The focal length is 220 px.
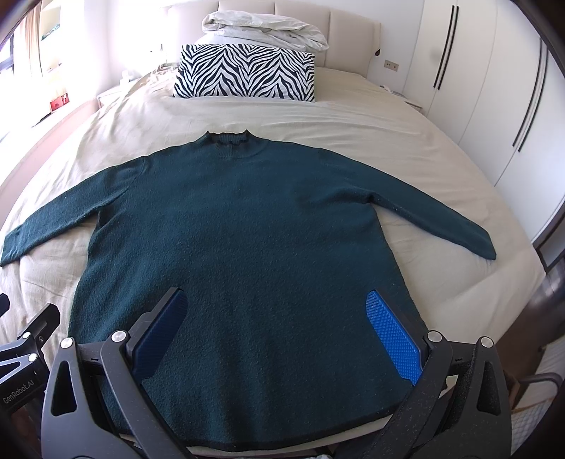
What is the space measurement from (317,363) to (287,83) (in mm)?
914

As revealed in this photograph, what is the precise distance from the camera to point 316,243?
0.342m

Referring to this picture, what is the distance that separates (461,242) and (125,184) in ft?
2.525

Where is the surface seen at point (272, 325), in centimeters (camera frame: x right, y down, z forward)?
(-0.6, 12.3, 25.5)

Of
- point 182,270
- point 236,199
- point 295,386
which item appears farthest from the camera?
point 236,199

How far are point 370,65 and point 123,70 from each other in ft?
8.300

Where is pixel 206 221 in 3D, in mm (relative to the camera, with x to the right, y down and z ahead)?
(-117, -10, 349)

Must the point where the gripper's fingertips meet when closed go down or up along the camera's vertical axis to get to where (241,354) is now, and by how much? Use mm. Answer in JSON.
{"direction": "down", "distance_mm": 116}

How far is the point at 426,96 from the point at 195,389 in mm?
2548

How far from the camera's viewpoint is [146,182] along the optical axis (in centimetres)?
40.0

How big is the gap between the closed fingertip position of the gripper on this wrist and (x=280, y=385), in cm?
16.6

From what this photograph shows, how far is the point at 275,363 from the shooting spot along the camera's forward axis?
0.223 meters

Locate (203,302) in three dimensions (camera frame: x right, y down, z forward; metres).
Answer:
(-0.097, 0.100, 0.265)

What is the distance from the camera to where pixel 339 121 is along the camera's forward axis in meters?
0.651

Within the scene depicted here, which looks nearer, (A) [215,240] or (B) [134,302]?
(B) [134,302]

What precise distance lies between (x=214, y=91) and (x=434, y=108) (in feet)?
6.565

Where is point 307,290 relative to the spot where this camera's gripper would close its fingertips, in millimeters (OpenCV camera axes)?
(41, 51, 161)

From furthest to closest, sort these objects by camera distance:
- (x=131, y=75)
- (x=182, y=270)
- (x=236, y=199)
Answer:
(x=131, y=75) → (x=236, y=199) → (x=182, y=270)

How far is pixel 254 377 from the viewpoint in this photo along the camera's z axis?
209mm

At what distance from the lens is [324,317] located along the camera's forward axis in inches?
10.48

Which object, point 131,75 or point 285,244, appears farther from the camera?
point 131,75

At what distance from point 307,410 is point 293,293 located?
0.525 feet

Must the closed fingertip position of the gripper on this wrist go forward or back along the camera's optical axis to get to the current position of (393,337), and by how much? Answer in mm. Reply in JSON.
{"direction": "back", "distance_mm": 49}

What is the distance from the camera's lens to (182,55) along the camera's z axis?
2.230 feet

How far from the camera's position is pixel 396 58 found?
158.3 cm

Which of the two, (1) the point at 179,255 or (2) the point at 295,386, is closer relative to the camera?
(2) the point at 295,386

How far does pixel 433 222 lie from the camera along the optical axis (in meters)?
0.396
